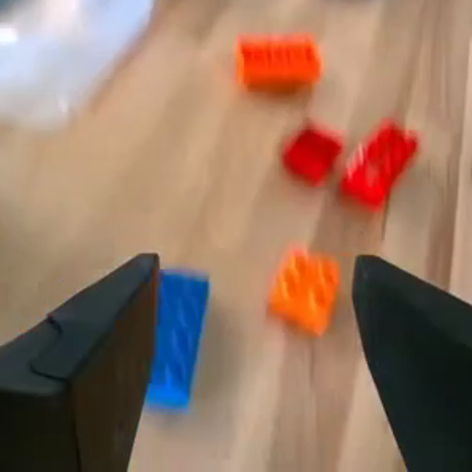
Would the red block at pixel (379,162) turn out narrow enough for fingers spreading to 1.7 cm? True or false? False.
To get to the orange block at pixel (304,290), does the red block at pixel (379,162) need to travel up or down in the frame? Down.
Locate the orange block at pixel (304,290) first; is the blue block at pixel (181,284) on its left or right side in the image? Left.
